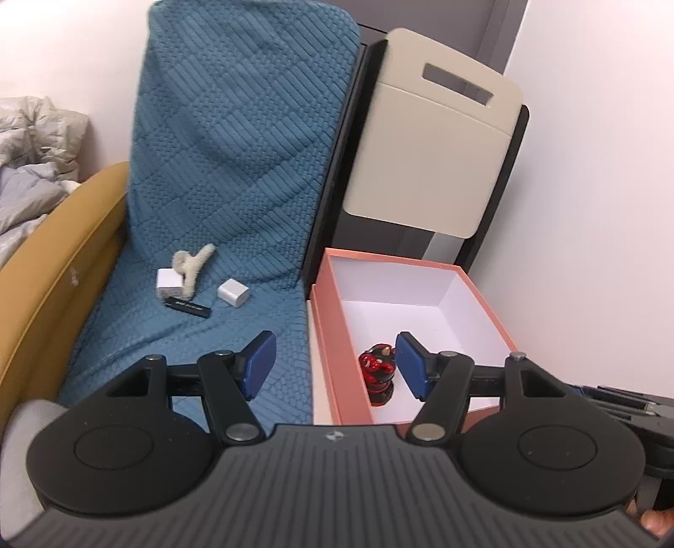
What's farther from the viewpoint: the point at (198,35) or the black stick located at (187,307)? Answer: black stick located at (187,307)
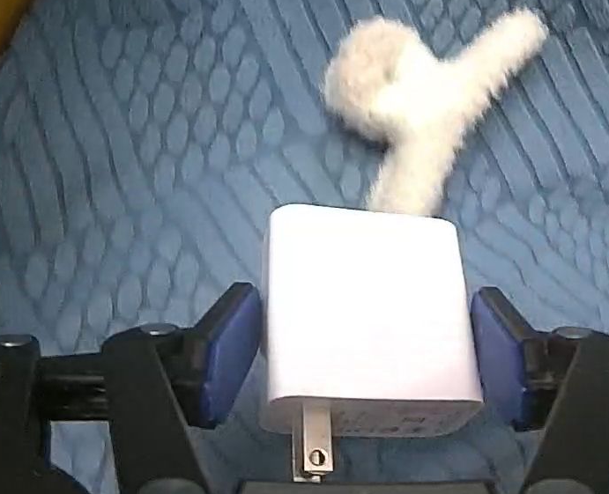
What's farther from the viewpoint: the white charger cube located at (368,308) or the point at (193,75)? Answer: point at (193,75)
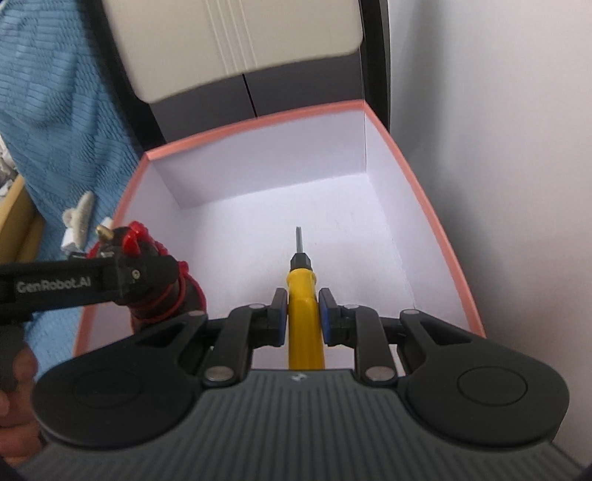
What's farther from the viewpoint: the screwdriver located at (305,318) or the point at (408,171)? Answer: point at (408,171)
